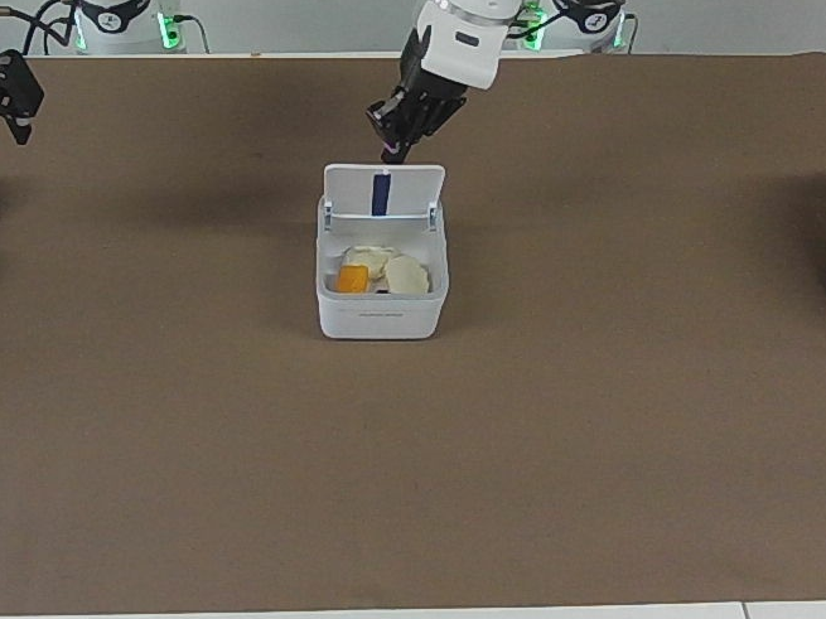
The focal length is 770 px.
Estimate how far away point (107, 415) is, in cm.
89.6
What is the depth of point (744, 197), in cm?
109.7
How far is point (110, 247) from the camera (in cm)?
102.7
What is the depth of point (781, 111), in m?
1.20
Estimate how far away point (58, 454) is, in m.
0.87
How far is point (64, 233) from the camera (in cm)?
104.1
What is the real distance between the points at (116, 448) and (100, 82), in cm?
58.8
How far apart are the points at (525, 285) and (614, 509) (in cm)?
28.8
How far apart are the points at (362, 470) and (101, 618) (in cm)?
30.0
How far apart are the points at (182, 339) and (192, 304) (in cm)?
5.0
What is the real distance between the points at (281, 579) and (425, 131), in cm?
48.6
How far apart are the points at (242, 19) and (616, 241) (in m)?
1.25
